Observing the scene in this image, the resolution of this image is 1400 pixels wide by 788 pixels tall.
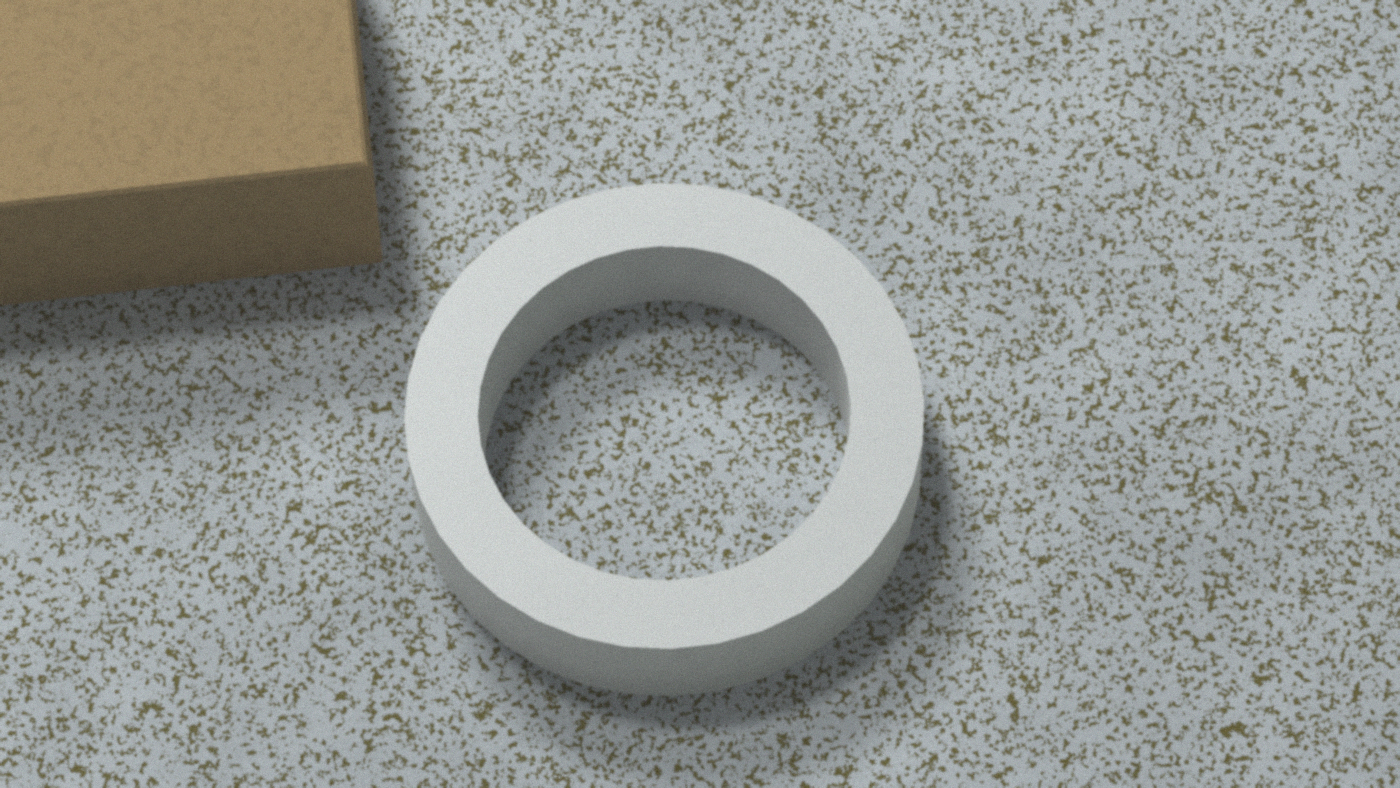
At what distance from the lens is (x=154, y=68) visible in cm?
97.7

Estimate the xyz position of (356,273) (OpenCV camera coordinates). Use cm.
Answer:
(-7.3, -2.6, 100.4)

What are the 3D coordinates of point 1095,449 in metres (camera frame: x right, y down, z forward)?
(0.082, 0.012, 0.983)

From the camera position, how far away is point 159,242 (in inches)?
38.78

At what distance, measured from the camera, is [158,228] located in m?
0.98

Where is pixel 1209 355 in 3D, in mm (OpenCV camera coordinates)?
(107, -8, 992)

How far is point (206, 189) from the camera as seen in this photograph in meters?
0.97

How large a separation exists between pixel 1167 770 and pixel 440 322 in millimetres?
174

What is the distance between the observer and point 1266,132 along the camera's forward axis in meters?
1.02

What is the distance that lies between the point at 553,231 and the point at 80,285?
4.03 inches

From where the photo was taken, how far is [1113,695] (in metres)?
0.96

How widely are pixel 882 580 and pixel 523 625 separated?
0.08 meters

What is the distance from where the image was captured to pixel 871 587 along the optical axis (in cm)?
96.2

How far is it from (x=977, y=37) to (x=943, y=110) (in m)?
0.02

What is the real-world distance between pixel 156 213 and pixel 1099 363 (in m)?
0.20

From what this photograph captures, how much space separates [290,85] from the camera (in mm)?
975

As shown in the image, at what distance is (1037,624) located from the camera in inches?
38.00

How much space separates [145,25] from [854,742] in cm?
20.9
